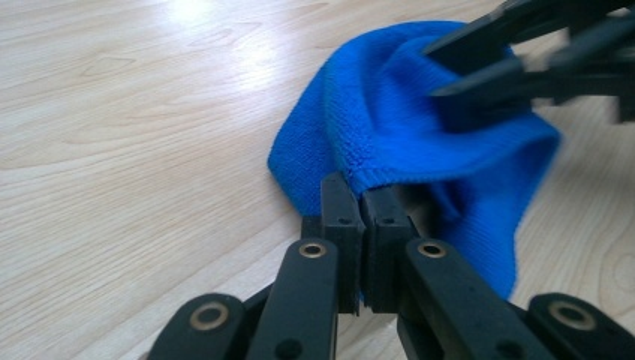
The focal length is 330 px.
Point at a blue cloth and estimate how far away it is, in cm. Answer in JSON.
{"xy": [363, 129], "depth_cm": 11.4}
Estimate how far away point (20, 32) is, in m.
0.213
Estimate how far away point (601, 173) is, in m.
0.202
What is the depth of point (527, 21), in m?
0.153
